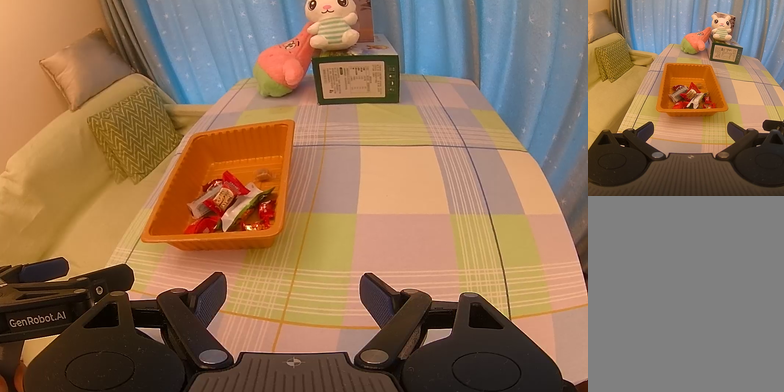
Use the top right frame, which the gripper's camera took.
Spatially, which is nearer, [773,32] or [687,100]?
[687,100]

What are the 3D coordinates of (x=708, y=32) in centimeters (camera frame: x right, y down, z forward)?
(15.1, -45.2, 67.5)

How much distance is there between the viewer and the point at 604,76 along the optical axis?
97.6 centimetres

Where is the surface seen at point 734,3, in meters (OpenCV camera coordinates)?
(0.365, -0.736, 0.576)

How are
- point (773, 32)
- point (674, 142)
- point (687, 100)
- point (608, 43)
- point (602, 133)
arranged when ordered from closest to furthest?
point (602, 133) < point (674, 142) < point (687, 100) < point (773, 32) < point (608, 43)

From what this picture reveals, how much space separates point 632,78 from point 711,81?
2.957 feet

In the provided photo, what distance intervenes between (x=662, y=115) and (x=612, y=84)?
92.5cm

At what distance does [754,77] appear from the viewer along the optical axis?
589mm

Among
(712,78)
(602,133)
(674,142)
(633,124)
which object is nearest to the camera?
(602,133)

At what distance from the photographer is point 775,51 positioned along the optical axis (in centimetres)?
73.6

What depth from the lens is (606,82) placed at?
97.8 centimetres

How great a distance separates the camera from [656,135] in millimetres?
321

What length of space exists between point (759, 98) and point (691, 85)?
0.34m

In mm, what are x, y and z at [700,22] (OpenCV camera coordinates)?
(127, -695, 866)

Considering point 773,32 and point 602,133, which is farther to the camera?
point 773,32

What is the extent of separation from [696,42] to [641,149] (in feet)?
2.34

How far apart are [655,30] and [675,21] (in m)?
0.29

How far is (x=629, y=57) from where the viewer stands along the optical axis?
114.9 cm

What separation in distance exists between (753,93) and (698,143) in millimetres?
374

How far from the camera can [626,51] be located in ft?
3.54

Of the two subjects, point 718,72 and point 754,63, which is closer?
point 718,72

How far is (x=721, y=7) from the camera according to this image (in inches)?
27.42

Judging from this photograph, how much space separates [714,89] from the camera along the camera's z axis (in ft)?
1.36
